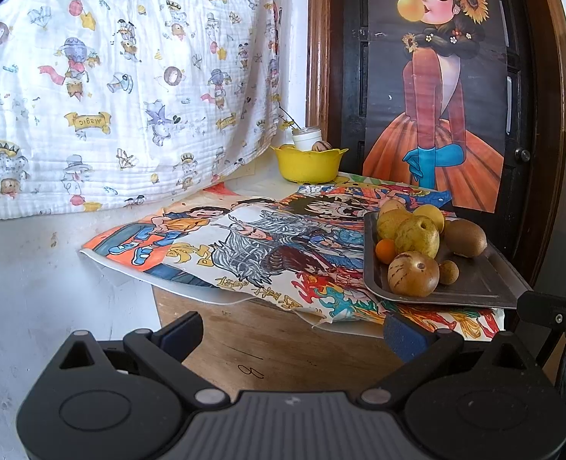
Check whether the distance from the camera to the point at (225,200) exceeds 33 cm.
1: No
2: Yes
Answer: 2
Compute the depth of the point at (501,69) in camera coordinates.
1: 329.1 cm
2: 73.3 cm
3: 121.0 cm
4: 199.5 cm
Answer: 2
how far away is the point at (366,178) from the camera in this shot
1: 171.6 cm
2: 85.9 cm
Answer: 2
What depth does the camera see the point at (211,395) at?
1: 1.4 cm
2: 5.9 cm
3: 2.8 cm
4: 12.1 cm
Answer: 2
Compute the depth of the point at (345,107) in camera coordinates.
1: 52.5 cm
2: 102.9 cm
Answer: 2
